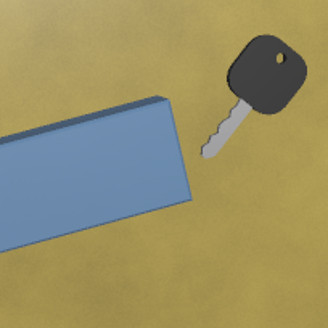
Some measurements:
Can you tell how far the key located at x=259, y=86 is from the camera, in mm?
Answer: 321 mm
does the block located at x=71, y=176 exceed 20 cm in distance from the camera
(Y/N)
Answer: Y
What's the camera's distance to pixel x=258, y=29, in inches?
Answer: 12.6 in
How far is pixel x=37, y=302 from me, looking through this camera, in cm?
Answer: 31.7 cm
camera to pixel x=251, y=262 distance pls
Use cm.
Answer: 33.5 cm
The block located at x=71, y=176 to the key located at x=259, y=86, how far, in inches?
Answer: 3.2 in
